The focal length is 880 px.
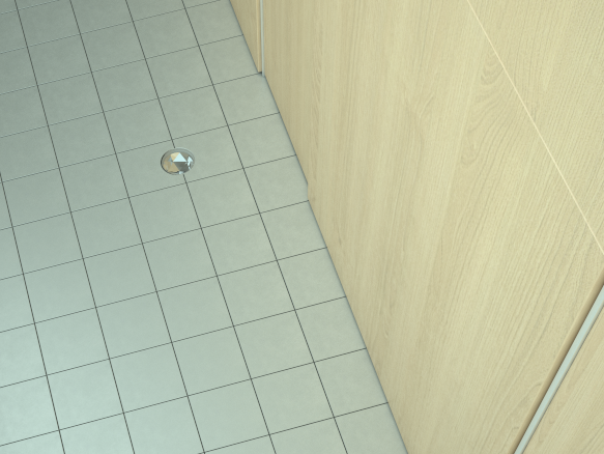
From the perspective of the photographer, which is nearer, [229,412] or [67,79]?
[229,412]

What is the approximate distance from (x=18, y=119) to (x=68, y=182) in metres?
0.57

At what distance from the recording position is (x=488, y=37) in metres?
2.66

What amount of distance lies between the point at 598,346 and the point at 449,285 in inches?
36.1

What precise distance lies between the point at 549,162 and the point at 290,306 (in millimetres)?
2375

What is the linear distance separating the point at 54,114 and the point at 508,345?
3.51 m

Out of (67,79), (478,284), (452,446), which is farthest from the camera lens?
(67,79)

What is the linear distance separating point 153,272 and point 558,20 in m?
2.88

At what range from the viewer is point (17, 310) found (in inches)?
181

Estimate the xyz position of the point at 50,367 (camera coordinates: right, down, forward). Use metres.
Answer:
(-1.25, 0.65, 4.37)

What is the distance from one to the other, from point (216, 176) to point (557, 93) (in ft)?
9.97

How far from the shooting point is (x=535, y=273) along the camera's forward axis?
256cm

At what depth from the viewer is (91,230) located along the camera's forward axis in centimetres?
494

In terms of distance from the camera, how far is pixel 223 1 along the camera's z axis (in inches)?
239

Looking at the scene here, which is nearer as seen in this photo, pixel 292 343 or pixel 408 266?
pixel 408 266

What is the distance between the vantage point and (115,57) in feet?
18.9

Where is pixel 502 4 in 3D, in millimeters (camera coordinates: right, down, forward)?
(489, -508, 2549)

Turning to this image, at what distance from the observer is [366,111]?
379 cm

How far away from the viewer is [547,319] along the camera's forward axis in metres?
2.52

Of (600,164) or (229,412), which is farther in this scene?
(229,412)

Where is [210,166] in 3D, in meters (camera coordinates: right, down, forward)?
(-0.50, -0.31, 5.23)

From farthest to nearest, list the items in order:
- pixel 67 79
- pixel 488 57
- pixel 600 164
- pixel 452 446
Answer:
pixel 67 79 > pixel 452 446 > pixel 488 57 > pixel 600 164

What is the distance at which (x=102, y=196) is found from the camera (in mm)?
5090
